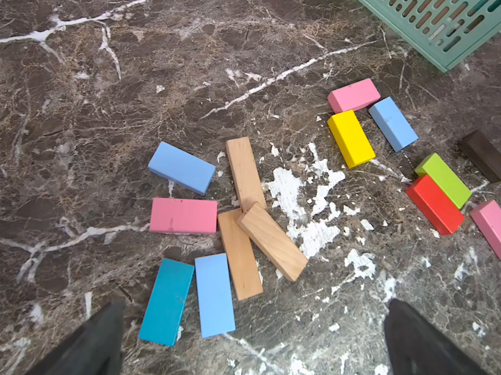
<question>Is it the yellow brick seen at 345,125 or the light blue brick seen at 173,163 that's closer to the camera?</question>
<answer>the light blue brick</answer>
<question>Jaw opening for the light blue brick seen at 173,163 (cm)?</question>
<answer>3 centimeters</answer>
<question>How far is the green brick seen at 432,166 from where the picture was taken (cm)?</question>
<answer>32 centimeters</answer>
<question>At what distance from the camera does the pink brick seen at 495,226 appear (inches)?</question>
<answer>12 inches</answer>
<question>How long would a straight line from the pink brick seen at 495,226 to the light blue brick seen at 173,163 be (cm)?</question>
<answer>37 centimeters</answer>
